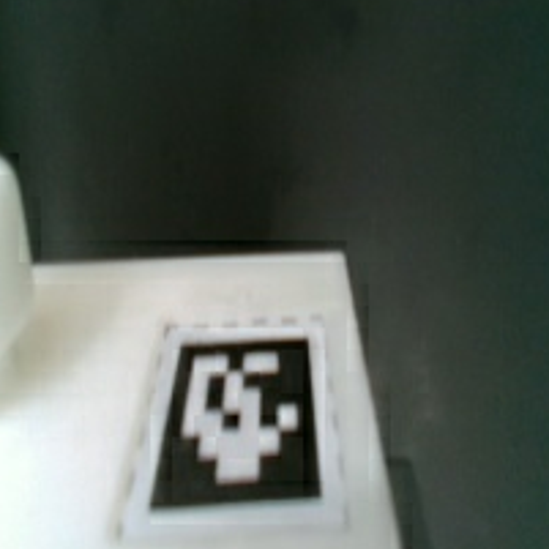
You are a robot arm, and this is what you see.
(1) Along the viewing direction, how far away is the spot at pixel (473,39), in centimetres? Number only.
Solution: 12.3
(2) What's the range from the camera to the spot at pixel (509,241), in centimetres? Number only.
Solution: 13.7
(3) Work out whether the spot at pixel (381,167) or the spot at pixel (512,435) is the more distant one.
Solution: spot at pixel (512,435)
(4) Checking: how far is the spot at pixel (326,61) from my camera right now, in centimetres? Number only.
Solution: 12.5
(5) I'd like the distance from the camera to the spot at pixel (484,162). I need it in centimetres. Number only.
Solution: 13.1
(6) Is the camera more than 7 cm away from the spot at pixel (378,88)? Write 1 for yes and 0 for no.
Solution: 1
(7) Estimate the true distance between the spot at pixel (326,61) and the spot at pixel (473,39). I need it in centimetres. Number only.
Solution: 4.3
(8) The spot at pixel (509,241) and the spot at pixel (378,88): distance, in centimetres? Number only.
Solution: 5.2
